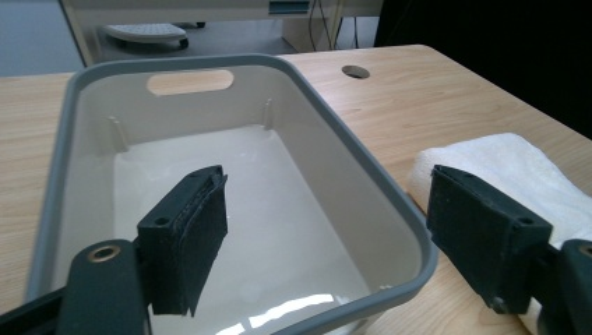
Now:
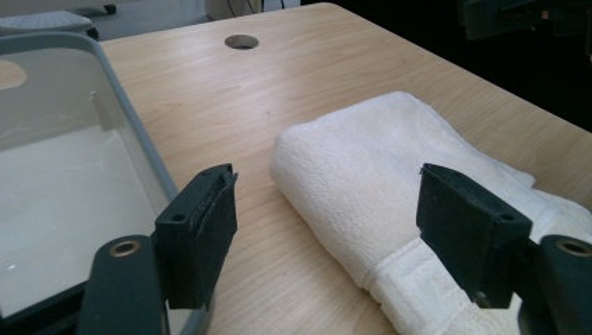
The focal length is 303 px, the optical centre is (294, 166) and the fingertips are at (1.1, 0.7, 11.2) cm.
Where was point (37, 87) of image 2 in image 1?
[235, 90]
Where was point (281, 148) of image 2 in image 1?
[424, 164]
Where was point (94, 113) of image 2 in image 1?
[264, 115]
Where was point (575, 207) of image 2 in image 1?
out of view
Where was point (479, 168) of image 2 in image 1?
[590, 207]
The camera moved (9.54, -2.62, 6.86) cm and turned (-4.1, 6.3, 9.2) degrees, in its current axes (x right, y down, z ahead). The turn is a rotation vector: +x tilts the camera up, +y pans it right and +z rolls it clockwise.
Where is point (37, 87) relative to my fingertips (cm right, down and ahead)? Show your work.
In image 1: (235, 90)
Lens distortion: small
Without the rotation = (235, 90) rotated by (4.1, -6.3, -9.2) degrees = (184, 78)
Shift in x = 184 - 37 = 147 px
Pixels from centre = 184 - 294 = -110 px
Depth = (focal length * move right - pixels from centre * move ahead) / shift = (303 * 9.54 - (-110) * 6.86) / 147 = (2890.62 - (-754.6)) / 147 = 3645.22 / 147 = 24.8 cm
Right of the camera ~ -21.3 cm
Down from the camera ~ -6.6 cm
Offset = (right, down, depth) - fingertips = (-21.3, -6.6, 24.8) - (1.1, 0.7, 11.2) = (-22.4, -7.3, 13.6) cm
Between the fingers? no
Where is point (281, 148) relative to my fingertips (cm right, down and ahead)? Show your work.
In image 1: (424, 164)
Lens distortion: small
Without the rotation = (424, 164) rotated by (4.1, -6.3, -9.2) degrees = (383, 125)
Shift in x = 383 - 281 = 102 px
Pixels from centre = 383 - 294 = 89 px
Depth = (focal length * move right - pixels from centre * move ahead) / shift = (303 * 9.54 - 89 * 6.86) / 102 = (2890.62 - 610.54) / 102 = 2280.08 / 102 = 22.4 cm
Right of the camera = (x - centre x) * depth / focal length = (281 - 294) * 22.4 / 303 = -1.0 cm
Down from the camera = (y - centre y) * depth / focal length = (148 - 166) * 22.4 / 303 = -1.3 cm
Offset = (right, down, depth) - fingertips = (-1.0, -1.3, 22.4) - (1.1, 0.7, 11.2) = (-2.1, -2.0, 11.2) cm
Between the fingers? no
